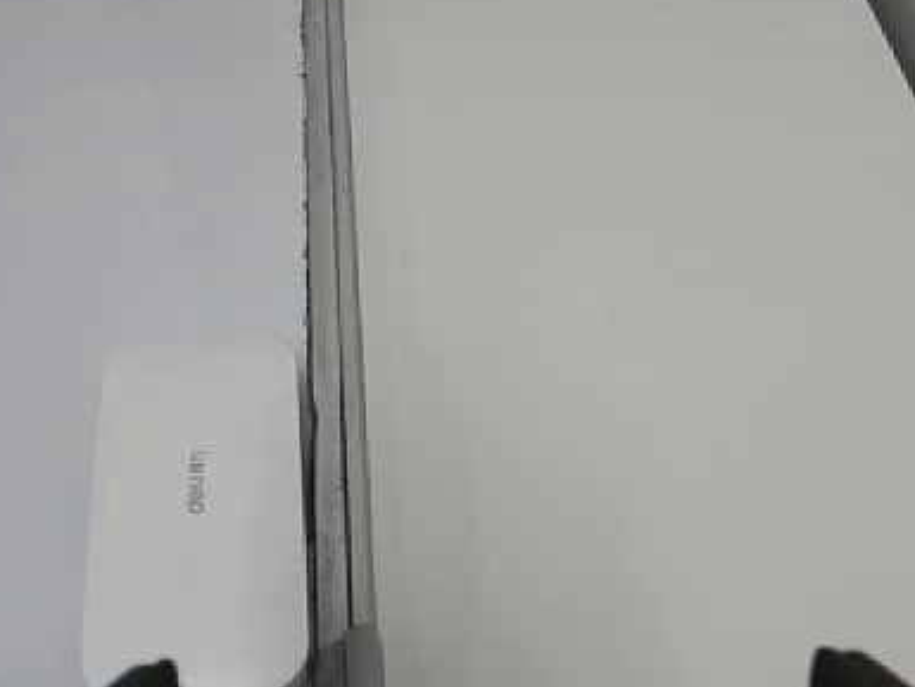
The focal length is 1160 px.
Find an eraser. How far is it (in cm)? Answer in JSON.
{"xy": [196, 521], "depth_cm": 33.4}
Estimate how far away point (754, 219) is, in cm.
48.1
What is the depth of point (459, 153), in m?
0.494
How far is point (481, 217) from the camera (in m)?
0.471
